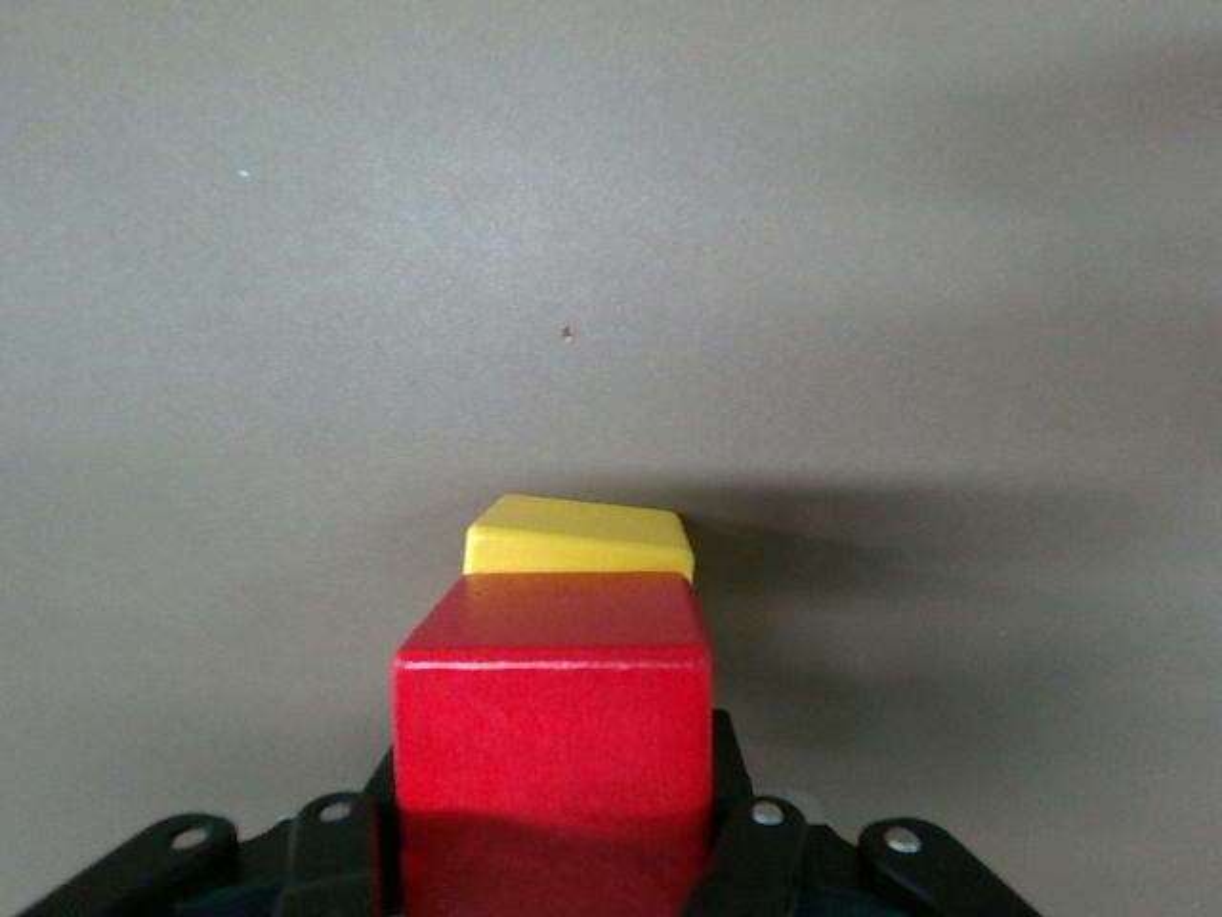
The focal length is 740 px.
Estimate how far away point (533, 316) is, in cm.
19.7
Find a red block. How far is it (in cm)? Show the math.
Position in the image: (554, 698)
Opposite edges: (396, 745), (711, 745)
Apparent size = 711 − 396 = 315 px
Actual size ≈ 4.9 cm
Depth = focal length × actual size ÷ apparent size = 740 × 4.9 ÷ 315 = 11.5 cm
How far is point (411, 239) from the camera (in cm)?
19.5
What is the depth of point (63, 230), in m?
0.197
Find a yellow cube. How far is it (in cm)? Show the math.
Position in the image: (527, 533)
Opposite edges: (469, 534), (686, 539)
Apparent size = √((686 − 469)² + (539 − 534)²) = 217 px
Actual size ≈ 5.0 cm
Depth = focal length × actual size ÷ apparent size = 740 × 5.0 ÷ 217 = 17.1 cm
